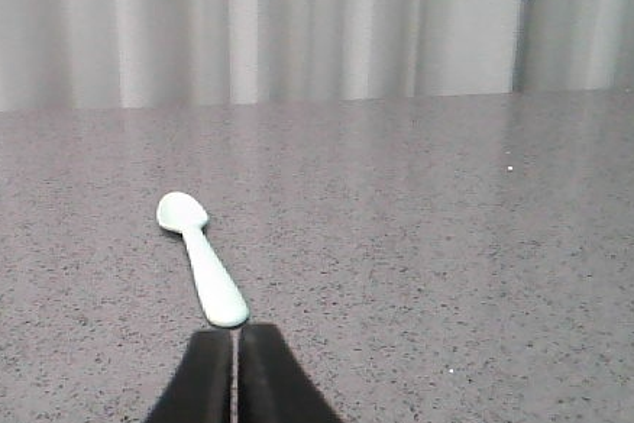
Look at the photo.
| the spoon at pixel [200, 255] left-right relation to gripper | Left. |
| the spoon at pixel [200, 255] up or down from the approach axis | Down. |
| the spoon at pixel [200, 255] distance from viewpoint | 0.412 m. |
